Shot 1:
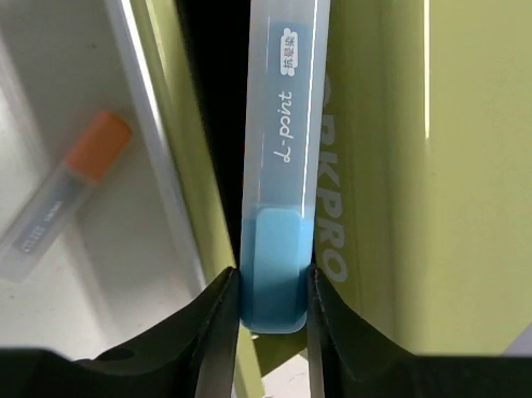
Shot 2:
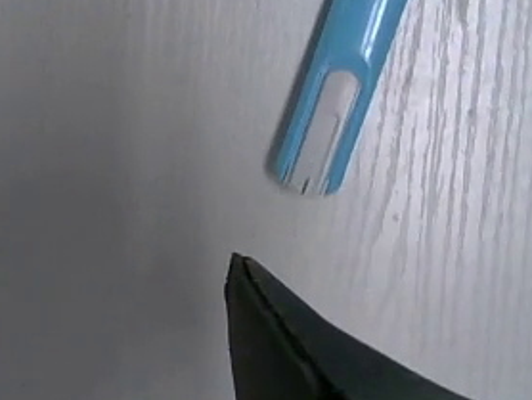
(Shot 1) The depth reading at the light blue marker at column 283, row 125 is 13.2 centimetres.
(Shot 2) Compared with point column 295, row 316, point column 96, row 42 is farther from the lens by 9.4 centimetres.
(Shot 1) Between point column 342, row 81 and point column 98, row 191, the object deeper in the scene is point column 98, row 191.
